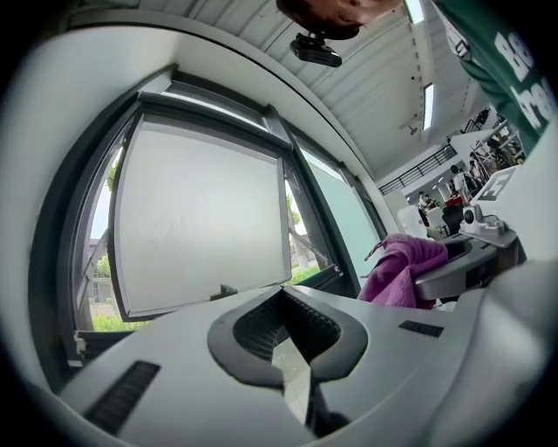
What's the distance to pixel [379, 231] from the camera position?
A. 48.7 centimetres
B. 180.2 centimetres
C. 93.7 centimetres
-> B. 180.2 centimetres
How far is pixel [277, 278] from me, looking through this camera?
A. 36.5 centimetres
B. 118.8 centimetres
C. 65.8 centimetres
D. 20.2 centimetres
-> C. 65.8 centimetres
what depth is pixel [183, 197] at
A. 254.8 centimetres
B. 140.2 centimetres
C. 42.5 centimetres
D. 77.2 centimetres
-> C. 42.5 centimetres
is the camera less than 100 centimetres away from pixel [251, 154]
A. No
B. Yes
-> B. Yes
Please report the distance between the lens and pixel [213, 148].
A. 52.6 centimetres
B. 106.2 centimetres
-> A. 52.6 centimetres
